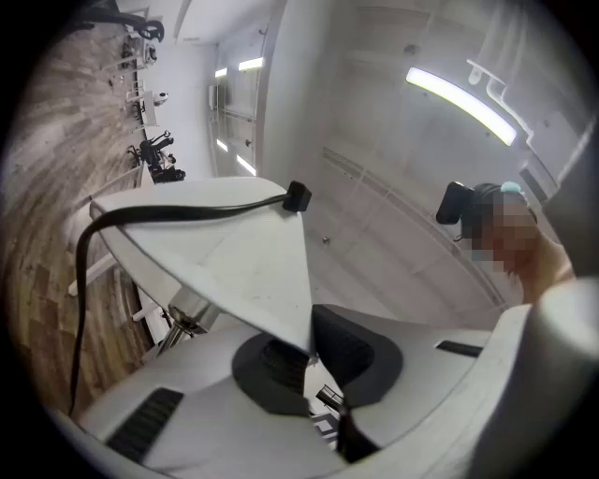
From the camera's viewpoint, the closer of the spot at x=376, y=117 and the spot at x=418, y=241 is the spot at x=376, y=117.
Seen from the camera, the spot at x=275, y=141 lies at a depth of 1.7 metres.
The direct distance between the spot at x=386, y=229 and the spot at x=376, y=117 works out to 1.9 metres.
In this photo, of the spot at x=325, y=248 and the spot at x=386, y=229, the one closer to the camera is the spot at x=386, y=229.
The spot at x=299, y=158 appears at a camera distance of 2.2 metres.
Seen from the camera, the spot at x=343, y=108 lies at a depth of 1.7 metres.
